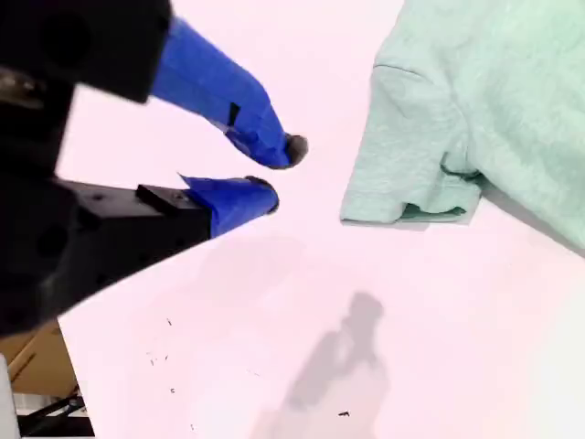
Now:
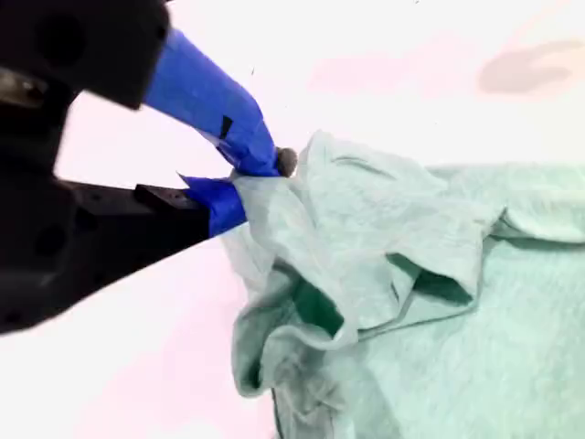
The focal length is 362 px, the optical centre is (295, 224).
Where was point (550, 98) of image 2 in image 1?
out of view
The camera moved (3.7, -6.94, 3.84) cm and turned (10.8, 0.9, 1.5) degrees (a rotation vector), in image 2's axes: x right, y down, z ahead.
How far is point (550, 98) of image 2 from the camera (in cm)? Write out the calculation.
In image 1: out of view, so can't triangulate
Depth ≈ 12.0 cm
